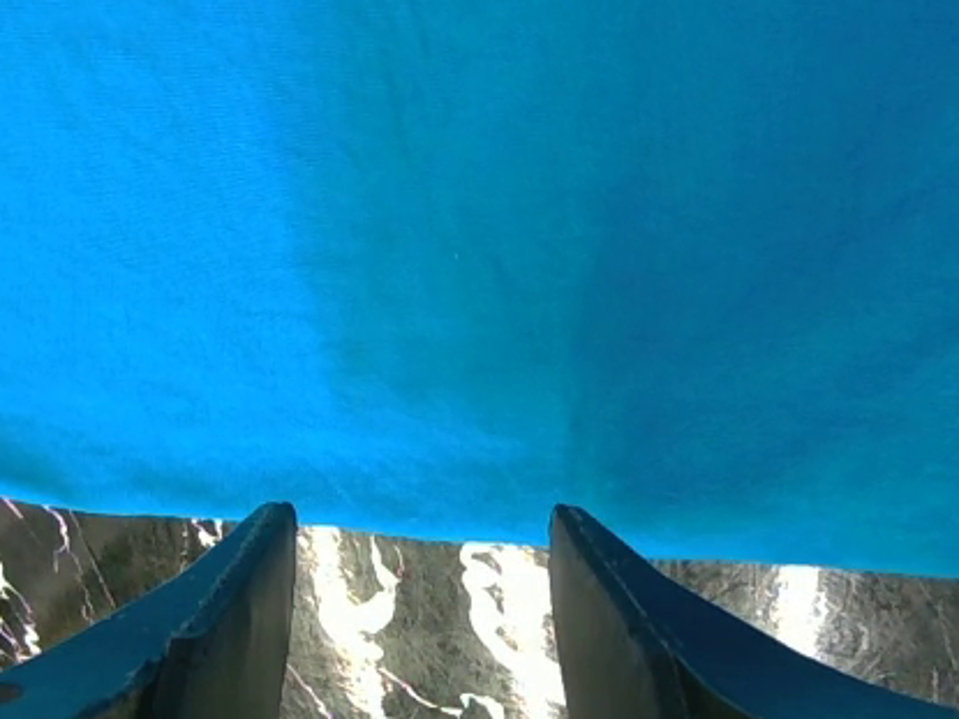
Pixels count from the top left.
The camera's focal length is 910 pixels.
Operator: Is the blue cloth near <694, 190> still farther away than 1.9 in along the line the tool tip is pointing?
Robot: No.
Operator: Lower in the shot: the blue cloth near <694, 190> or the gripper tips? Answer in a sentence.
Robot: In the shot, the gripper tips appear lower than the blue cloth near <694, 190>.
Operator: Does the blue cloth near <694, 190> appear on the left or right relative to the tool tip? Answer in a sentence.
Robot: For alignment with the blue cloth near <694, 190>, the direction of travel is right.
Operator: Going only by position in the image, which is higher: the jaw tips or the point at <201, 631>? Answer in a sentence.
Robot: In the image, the jaw tips appear higher than the point at <201, 631>.
